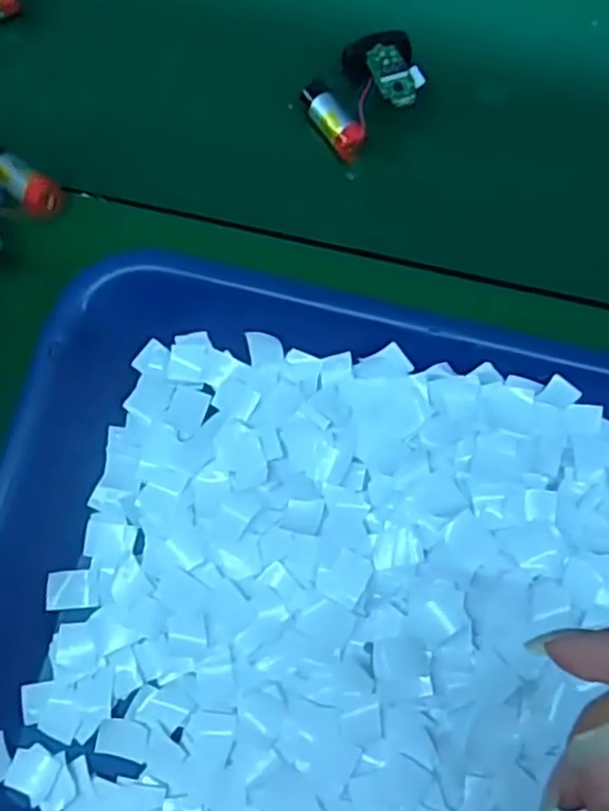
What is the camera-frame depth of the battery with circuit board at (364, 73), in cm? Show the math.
Opposite edges: (316, 131), (411, 42)
Actual size across the view ≈ 6.0 cm
Size in pixels = √((411 - 316)² + (131 - 42)²) = 130 px
Focal length ≈ 700 px
Distance from the camera = focal length × actual size / size in pixels = 700 × 6.0 / 130 = 32.3 cm
